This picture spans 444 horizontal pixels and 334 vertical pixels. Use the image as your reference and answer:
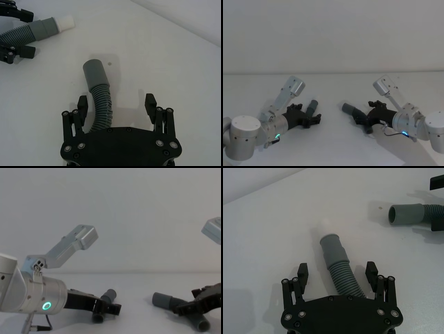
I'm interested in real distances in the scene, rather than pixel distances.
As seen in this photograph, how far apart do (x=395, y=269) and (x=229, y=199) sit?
25.7 centimetres

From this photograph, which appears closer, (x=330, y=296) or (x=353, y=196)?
(x=330, y=296)

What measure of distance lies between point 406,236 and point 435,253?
4.0cm

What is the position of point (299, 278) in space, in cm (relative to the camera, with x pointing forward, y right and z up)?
(13.8, -3.4, -2.8)

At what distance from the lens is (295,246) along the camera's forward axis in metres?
0.154

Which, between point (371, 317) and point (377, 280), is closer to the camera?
point (371, 317)

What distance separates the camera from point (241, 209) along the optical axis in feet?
0.576

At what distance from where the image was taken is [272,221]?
0.551 ft

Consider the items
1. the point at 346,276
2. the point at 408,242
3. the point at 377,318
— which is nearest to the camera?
the point at 377,318

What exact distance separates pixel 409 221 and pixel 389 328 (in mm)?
145

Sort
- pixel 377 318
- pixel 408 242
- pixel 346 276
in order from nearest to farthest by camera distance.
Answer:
pixel 377 318 → pixel 346 276 → pixel 408 242

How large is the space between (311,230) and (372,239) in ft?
0.250

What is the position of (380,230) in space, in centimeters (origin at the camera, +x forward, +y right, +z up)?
(17.8, 6.2, 2.8)

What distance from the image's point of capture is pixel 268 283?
0.131m

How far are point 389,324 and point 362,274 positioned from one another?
63mm

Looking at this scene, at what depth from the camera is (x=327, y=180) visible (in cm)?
21.8

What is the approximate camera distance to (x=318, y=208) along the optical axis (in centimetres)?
18.5

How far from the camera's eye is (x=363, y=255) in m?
0.156

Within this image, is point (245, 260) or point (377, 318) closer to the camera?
point (377, 318)

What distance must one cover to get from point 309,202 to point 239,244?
0.335ft

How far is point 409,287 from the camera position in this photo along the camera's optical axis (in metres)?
0.144

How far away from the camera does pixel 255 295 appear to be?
4.91 inches

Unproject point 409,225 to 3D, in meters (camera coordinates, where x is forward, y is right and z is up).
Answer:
(0.190, 0.107, 0.037)
